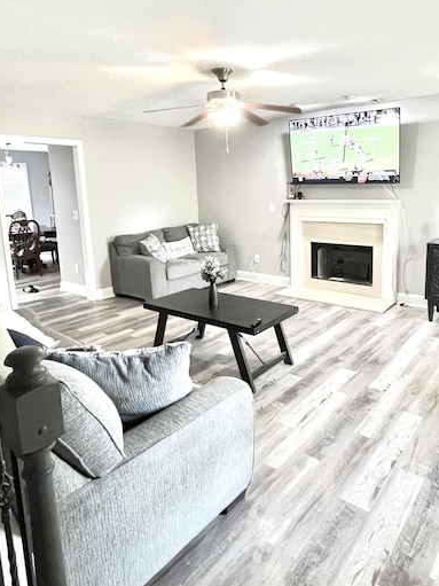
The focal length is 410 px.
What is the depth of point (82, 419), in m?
1.325
